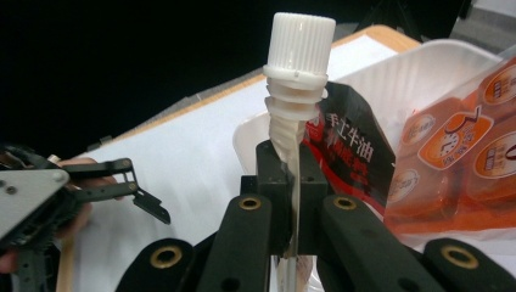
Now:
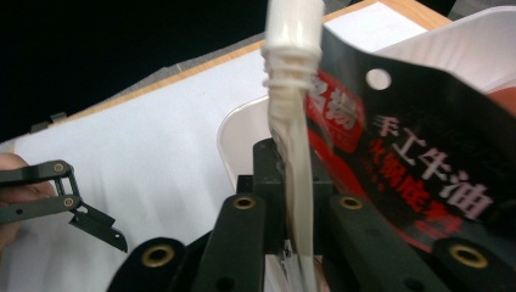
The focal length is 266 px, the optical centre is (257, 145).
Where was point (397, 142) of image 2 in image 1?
[339, 129]
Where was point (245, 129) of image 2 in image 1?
[252, 134]
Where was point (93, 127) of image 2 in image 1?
[136, 144]
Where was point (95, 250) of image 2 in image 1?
[142, 231]
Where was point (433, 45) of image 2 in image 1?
[389, 71]
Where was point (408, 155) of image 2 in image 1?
[342, 135]
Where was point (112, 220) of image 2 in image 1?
[159, 201]
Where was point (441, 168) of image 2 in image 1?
[355, 139]
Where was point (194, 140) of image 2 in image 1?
[215, 150]
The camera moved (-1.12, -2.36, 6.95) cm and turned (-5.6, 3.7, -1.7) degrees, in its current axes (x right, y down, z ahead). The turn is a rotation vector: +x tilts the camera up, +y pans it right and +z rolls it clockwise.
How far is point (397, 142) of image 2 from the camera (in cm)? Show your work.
Same point in image 1: (339, 129)
Lens distortion: small
Without the rotation = (339, 129) rotated by (5.6, -3.7, 1.7) degrees = (322, 105)
Disparity in x = 322 - 397 = -75 px
Pixels from centre = 322 - 257 = 65 px
Depth = (focal length * move right - pixels from centre * move ahead) / disparity = (266 * (-1.12) - 65 * 6.95) / (-75) = (-297.92 - 451.75) / (-75) = -749.67 / (-75) = 10.0 cm
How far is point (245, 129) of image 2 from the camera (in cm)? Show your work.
Same point in image 1: (252, 134)
Lens distortion: small
Without the rotation = (252, 134) rotated by (5.6, -3.7, 1.7) degrees = (235, 107)
Disparity in y = 107 - 129 = -22 px
Pixels from centre = 107 - 145 = -38 px
Depth = (focal length * move down - pixels from centre * move ahead) / disparity = (266 * (-2.36) - (-38) * 6.95) / (-22) = (-627.76 - (-264.1)) / (-22) = -363.66 / (-22) = 16.5 cm
